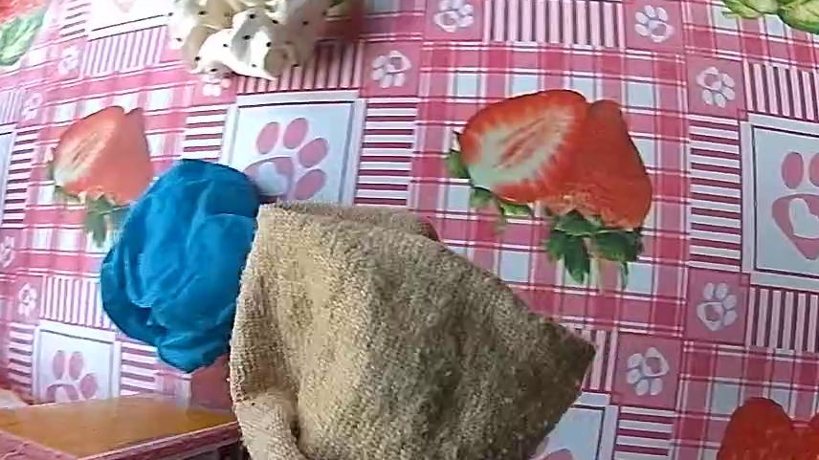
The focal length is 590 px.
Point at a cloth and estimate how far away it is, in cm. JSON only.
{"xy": [179, 260], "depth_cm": 22.1}
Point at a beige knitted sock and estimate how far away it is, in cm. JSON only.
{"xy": [389, 394], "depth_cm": 8.7}
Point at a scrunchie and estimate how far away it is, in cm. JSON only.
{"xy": [255, 11], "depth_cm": 23.1}
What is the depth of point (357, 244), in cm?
9.3
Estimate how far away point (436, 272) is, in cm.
9.0
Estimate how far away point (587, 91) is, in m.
0.228
